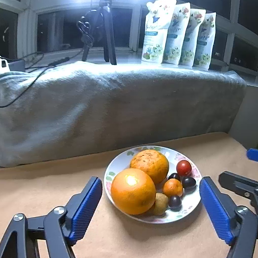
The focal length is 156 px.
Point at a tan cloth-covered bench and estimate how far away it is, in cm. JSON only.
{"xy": [27, 197], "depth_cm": 21.3}
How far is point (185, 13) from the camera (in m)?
0.374
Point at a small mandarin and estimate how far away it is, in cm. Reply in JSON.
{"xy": [173, 187], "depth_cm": 25.2}
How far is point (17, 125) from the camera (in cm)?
21.1
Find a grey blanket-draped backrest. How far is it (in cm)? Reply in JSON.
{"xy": [103, 110], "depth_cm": 27.0}
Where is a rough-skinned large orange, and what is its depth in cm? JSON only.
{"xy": [149, 163], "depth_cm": 25.8}
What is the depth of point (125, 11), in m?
0.759
